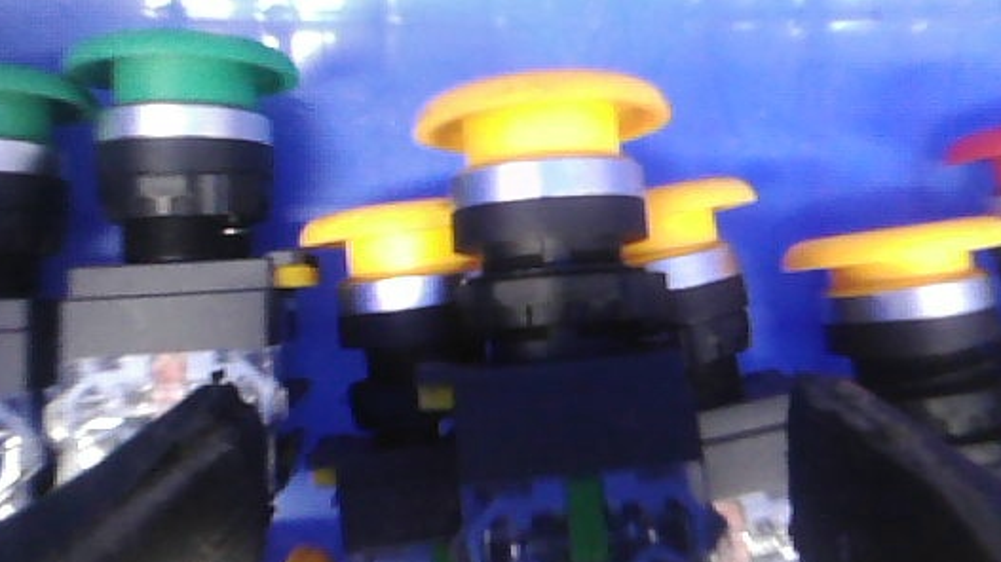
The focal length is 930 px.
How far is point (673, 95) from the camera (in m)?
0.189
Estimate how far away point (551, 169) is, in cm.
12.8
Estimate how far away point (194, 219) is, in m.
0.153
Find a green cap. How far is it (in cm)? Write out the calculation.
Location: (156, 63)
Endpoints: (180, 101), (182, 29)
Span in the image = sqrt((182 - 180)^2 + (101 - 29)^2) = 72 px
True span: about 1.2 cm
Depth = focal length * true span / span in the image = 930 * 1.2 / 72 = 15.5 cm
